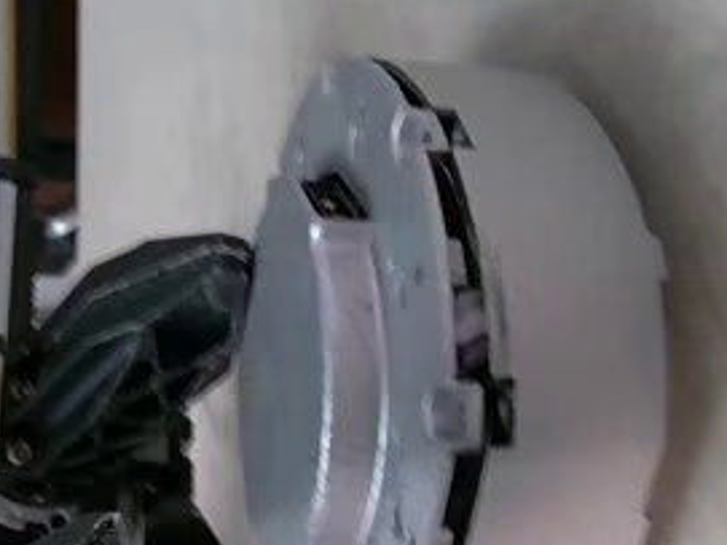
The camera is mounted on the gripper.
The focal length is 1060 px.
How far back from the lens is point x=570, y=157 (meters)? 0.123
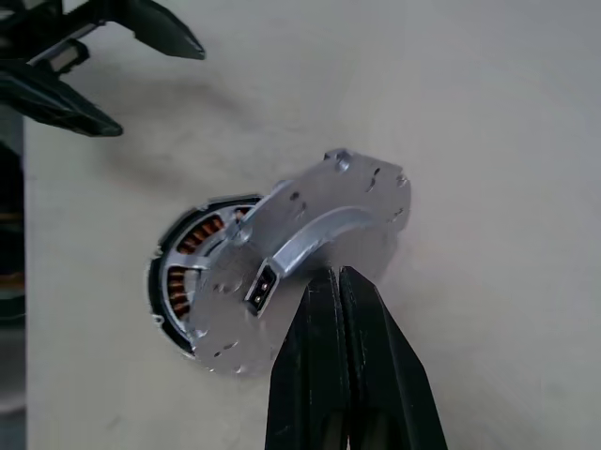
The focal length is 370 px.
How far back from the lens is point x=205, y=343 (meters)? 0.102
